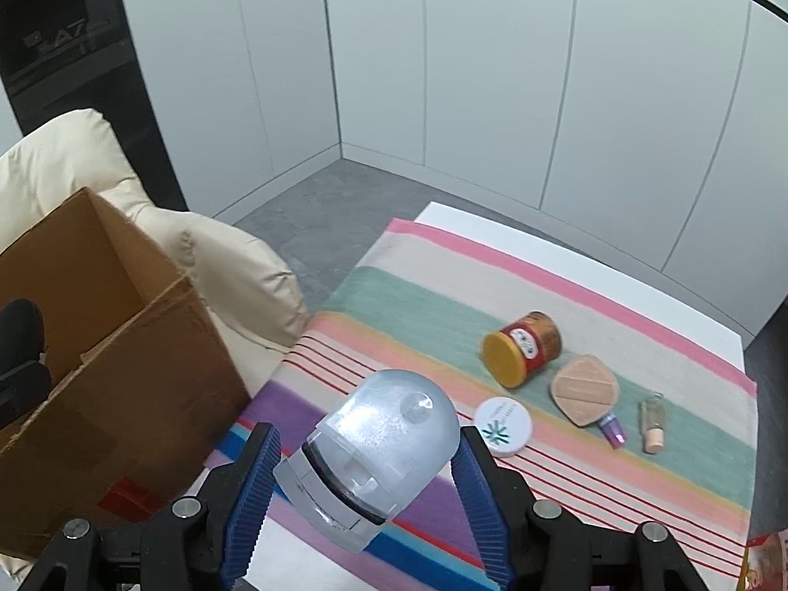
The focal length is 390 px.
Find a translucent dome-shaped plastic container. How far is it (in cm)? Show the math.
Location: (376, 452)
Opposite edges: (332, 412), (416, 496)
Apparent span = √((416 - 332)² + (496 - 412)²) = 119 px
Actual span ≈ 3.5 cm
Depth = focal length × actual span / apparent span = 390 × 3.5 / 119 = 11.5 cm
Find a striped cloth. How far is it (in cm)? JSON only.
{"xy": [417, 307], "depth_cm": 43.9}
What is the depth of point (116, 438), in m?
0.255
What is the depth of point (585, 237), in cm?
110.4
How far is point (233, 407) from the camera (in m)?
0.379
